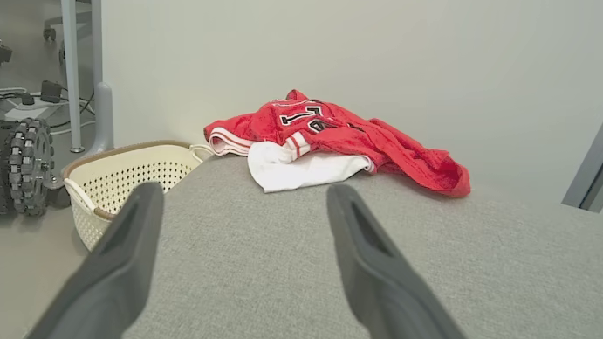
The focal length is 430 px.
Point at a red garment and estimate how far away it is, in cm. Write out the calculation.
Position in the image: (311, 125)
Edges: (233, 118), (449, 156)
Size in pixels = √((449 − 233)² + (156 − 118)²) = 219 px
Physical size ≈ 26.2 cm
Depth = focal length × physical size / size in pixels = 430 × 26.2 / 219 = 51.4 cm
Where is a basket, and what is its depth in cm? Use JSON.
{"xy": [102, 176], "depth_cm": 91.0}
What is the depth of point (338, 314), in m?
0.28
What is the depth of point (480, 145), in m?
0.76
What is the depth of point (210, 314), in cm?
28.0
